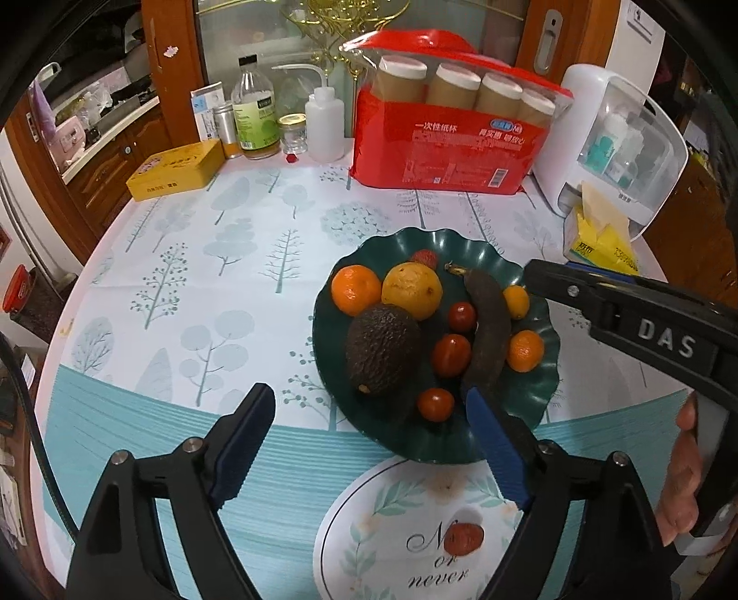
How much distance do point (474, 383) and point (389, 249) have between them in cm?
16.2

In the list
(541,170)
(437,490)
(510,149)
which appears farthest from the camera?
(541,170)

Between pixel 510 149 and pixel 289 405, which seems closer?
pixel 289 405

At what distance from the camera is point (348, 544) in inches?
6.66

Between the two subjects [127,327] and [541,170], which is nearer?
[127,327]

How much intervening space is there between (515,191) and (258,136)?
0.45 metres

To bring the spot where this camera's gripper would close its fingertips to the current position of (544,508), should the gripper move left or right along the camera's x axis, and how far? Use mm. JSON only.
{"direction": "right", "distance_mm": 46}

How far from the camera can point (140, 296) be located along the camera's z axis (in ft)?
0.90

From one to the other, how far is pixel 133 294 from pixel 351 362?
30.3cm

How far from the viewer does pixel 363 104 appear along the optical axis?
10.57 inches

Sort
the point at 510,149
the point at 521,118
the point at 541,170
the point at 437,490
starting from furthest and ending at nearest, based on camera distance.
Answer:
the point at 541,170 > the point at 510,149 > the point at 521,118 > the point at 437,490

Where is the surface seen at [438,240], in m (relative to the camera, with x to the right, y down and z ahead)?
(0.080, -0.082, 0.307)

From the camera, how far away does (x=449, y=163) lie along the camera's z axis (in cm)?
34.2

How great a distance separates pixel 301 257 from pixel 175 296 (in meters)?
0.16

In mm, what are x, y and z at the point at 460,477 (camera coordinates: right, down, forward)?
(78, 139, 201)

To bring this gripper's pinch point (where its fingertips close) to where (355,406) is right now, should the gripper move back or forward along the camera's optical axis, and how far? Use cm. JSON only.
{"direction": "forward", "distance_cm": 8.1}

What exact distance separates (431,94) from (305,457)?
401 mm

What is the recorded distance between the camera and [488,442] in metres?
0.09

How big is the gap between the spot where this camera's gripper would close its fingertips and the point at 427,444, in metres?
0.11

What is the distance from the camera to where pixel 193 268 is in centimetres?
29.7

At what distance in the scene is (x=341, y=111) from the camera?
359 mm

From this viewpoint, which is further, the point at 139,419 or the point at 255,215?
the point at 255,215

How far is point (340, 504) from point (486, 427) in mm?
157

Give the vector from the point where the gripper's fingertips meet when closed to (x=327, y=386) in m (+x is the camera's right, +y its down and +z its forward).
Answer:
(-0.031, 0.021, 0.081)

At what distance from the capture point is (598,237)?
29.6 cm

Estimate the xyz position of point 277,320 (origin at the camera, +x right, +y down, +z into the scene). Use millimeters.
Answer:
(-88, 7, 269)

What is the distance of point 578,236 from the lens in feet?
1.01
